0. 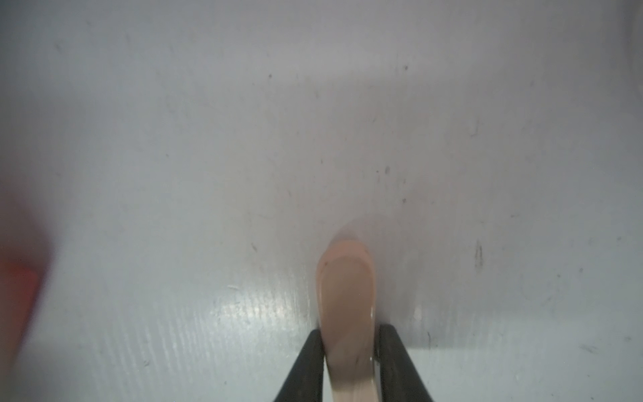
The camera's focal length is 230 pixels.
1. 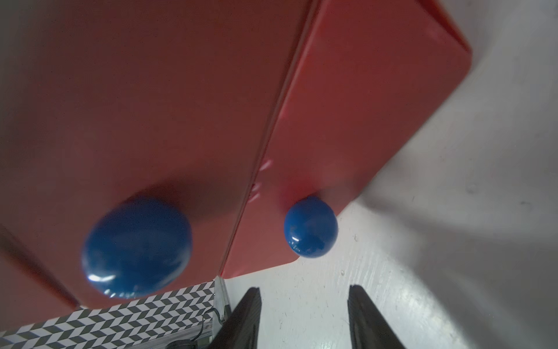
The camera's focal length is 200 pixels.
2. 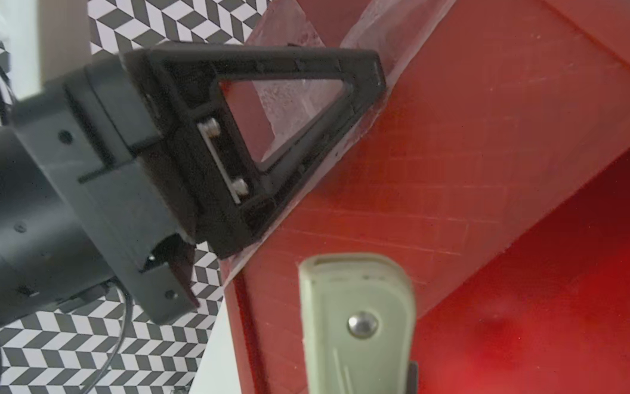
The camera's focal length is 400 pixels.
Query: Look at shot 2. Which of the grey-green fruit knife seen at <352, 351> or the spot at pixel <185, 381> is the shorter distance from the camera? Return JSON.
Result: {"answer": "grey-green fruit knife seen at <352, 351>"}
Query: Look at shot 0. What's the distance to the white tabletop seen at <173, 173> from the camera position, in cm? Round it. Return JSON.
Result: {"answer_cm": 9}
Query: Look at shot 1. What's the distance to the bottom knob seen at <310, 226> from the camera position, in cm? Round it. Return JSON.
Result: {"answer_cm": 10}
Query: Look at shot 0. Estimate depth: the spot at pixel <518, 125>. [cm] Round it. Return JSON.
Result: {"answer_cm": 8}
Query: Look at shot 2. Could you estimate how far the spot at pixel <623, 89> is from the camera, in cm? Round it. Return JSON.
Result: {"answer_cm": 10}
